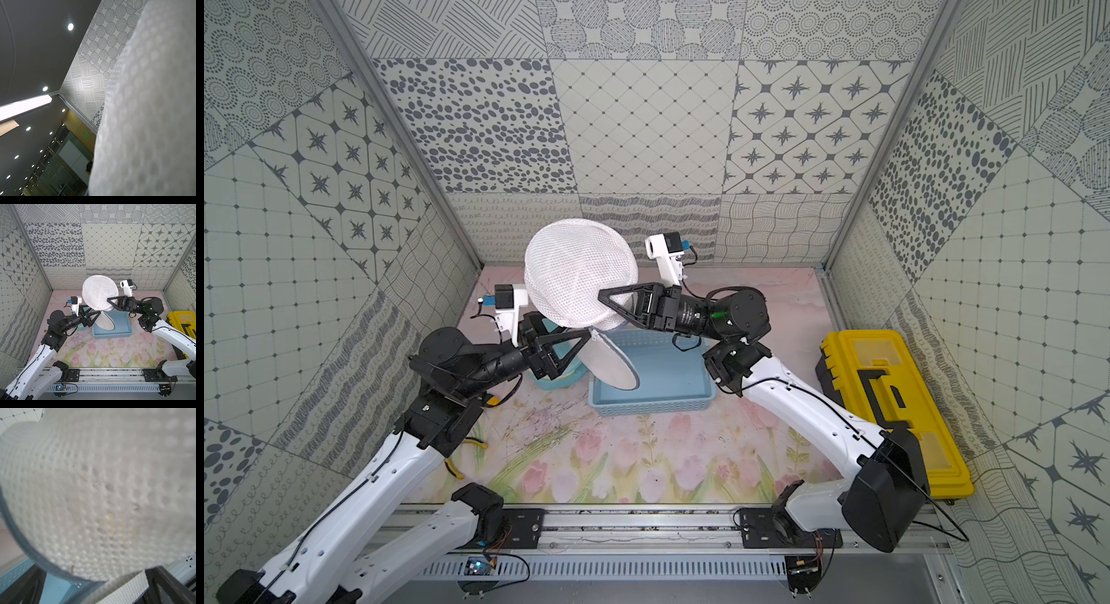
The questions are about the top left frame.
less depth (the spot at <44, 45> vs the spot at <26, 32>)	spot at <26, 32>
the spot at <46, 66> range from camera (metres)	2.08
the spot at <61, 48> depth (from camera) (metres)	2.10
measured distance the spot at <46, 66> to the spot at <44, 45> (metres)	0.38
the spot at <50, 43> distance from the spot at <26, 32> (metres)	0.40
